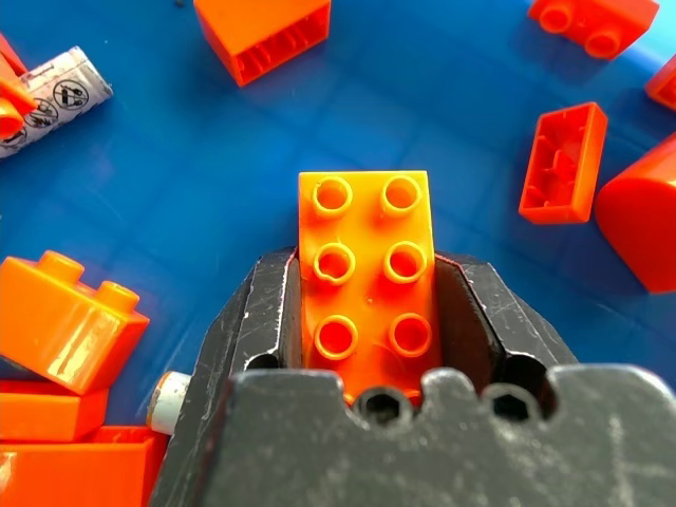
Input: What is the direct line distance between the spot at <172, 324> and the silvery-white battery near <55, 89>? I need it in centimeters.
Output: around 7.3 cm
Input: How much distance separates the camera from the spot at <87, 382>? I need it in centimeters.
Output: around 9.3 cm
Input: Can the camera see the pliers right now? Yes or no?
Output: no
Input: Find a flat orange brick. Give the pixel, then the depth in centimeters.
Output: <365, 273>, 9.5 cm
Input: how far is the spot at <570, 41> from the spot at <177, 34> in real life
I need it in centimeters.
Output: around 13.7 cm
